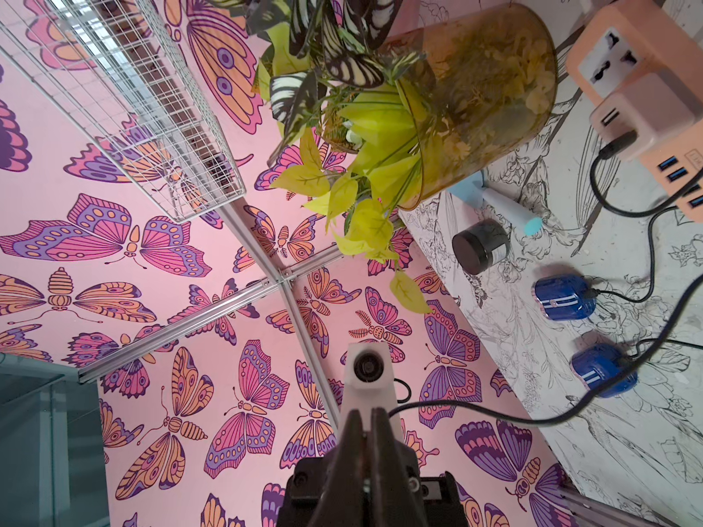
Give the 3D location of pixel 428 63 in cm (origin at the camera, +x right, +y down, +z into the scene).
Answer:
(7.0, -16.8, 26.1)

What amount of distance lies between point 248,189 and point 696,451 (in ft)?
2.403

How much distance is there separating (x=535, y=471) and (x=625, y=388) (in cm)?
46.3

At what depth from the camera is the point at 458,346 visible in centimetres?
79.2

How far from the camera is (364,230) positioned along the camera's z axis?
9.78 inches

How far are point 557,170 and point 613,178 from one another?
0.059 metres

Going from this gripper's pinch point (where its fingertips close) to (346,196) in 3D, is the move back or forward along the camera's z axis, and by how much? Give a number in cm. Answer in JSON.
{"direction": "forward", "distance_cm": 17.6}

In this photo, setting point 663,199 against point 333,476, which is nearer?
point 333,476

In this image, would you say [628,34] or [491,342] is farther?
[491,342]

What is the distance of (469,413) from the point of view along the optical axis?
0.727 m

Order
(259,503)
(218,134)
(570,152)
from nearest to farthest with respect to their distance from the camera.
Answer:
(570,152)
(218,134)
(259,503)

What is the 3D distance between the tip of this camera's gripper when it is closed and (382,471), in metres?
0.026

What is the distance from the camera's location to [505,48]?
0.881 feet

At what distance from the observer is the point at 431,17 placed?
15.99 inches

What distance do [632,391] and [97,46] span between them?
71.1 cm

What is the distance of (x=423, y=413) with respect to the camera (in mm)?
738

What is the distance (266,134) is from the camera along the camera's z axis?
52.7 cm

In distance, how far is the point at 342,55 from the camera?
0.176m

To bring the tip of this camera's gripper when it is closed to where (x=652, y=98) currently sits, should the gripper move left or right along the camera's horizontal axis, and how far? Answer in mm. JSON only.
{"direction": "right", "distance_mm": 182}

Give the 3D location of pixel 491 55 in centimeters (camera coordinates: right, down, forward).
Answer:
(13.0, -17.9, 26.5)

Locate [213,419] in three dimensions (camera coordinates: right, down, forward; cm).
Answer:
(-35.0, 37.1, 78.0)

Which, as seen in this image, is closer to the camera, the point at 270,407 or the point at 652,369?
the point at 652,369

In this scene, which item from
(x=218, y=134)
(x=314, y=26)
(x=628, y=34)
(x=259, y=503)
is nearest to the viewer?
(x=314, y=26)

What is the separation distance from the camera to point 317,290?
89.4cm

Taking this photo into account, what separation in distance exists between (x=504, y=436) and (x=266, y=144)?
80.2 cm

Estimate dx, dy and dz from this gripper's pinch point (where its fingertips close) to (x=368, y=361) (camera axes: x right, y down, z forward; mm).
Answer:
(8, 20, 129)

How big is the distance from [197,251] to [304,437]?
487mm
